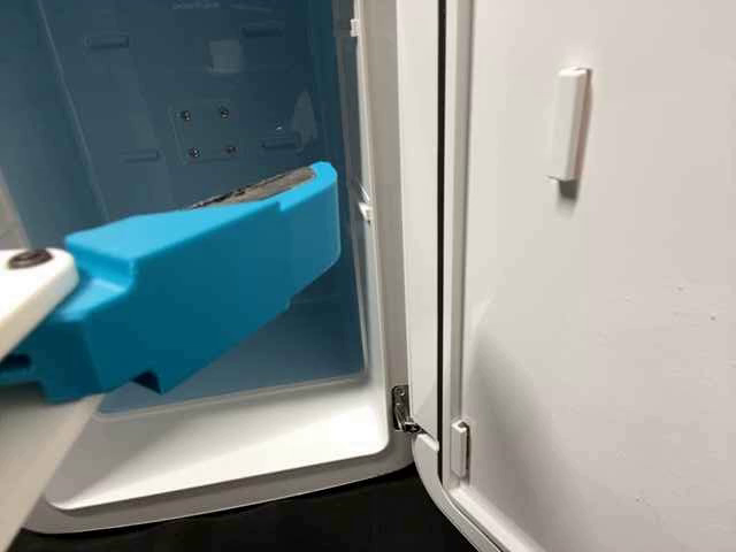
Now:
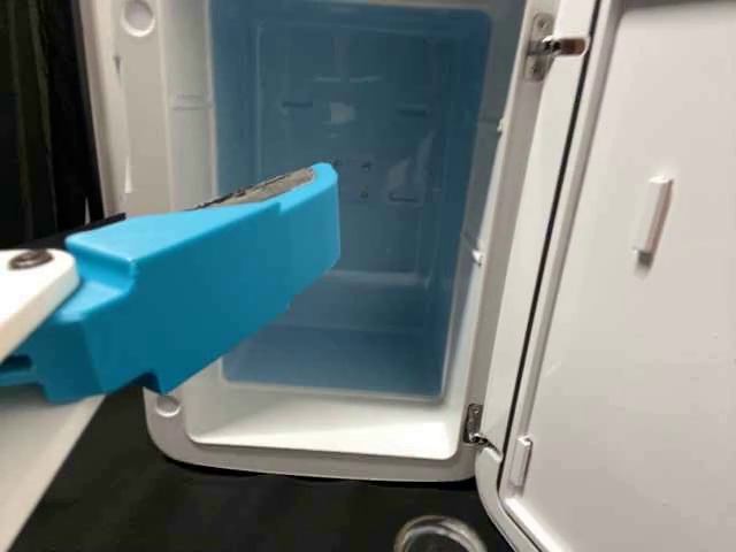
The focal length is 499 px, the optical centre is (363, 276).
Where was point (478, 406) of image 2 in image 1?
[403, 387]
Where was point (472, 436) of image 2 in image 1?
[402, 424]
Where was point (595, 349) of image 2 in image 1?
[521, 311]
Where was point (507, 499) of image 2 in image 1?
[454, 492]
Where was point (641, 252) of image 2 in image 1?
[561, 182]
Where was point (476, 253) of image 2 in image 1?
[363, 207]
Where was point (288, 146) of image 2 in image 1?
[113, 103]
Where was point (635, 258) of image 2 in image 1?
[555, 189]
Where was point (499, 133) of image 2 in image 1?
[355, 39]
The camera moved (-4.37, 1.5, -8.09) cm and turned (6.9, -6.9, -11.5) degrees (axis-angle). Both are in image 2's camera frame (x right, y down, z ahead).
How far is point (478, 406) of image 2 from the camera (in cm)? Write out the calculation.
In image 1: (403, 387)
Lens distortion: small
Corrected for the turn = (403, 387) rotated by (-6.9, 6.9, 11.5) degrees = (436, 466)
Shift in y = 466 − 406 = 60 px
Pixels from centre = 466 − 276 = 190 px
Depth = (focal length × move down − pixels from centre × move ahead) ÷ shift = (499 × 1.5 − 190 × (-8.09)) ÷ 60 = (748.5 − (-1537.1)) ÷ 60 = 2285.6 ÷ 60 = 38.1 cm
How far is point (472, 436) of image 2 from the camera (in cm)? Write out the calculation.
In image 1: (402, 424)
Lens distortion: small
Corrected for the turn = (402, 424) rotated by (-6.9, 6.9, 11.5) degrees = (428, 506)
Shift in y = 506 − 436 = 70 px
Pixels from centre = 506 − 276 = 230 px
Depth = (focal length × move down − pixels from centre × move ahead) ÷ shift = (499 × 1.5 − 230 × (-8.09)) ÷ 70 = (748.5 − (-1860.7)) ÷ 70 = 2609.2 ÷ 70 = 37.3 cm
